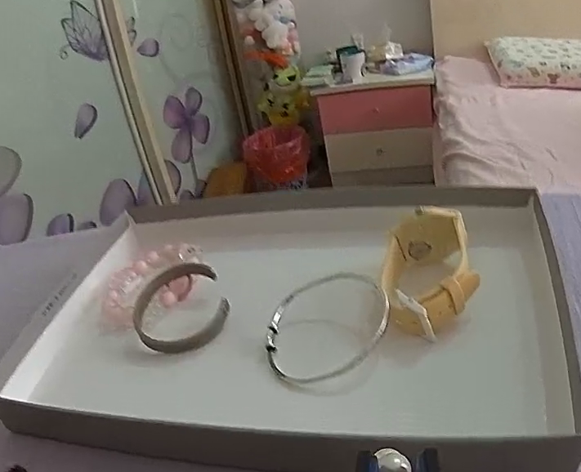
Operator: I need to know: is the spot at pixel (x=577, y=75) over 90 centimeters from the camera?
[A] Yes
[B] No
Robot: A
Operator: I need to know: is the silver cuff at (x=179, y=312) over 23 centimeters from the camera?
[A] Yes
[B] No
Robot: A
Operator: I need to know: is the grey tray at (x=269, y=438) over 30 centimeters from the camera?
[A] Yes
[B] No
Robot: B
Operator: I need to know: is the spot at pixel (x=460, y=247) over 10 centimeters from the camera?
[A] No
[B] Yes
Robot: B
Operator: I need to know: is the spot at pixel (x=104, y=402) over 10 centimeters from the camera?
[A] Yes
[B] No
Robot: A
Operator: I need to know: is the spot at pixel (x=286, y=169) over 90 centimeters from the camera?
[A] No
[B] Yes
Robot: B
